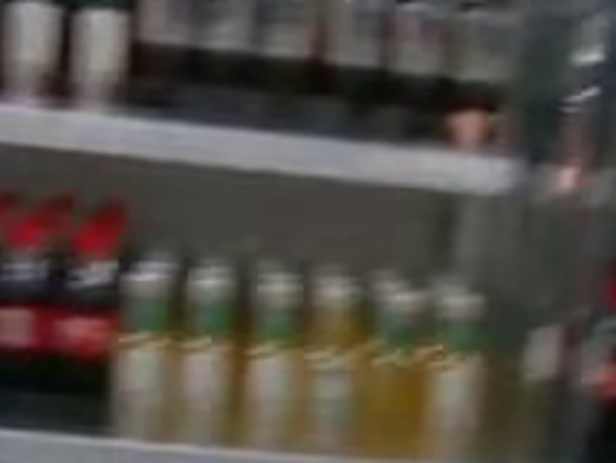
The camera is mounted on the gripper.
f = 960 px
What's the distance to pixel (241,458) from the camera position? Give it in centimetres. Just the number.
107.2
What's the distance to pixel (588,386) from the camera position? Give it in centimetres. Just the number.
98.6
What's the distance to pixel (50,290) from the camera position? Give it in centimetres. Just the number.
107.4
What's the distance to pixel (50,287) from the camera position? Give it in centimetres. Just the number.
107.5
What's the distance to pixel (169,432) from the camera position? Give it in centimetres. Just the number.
108.7
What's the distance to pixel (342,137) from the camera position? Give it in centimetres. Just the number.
112.1
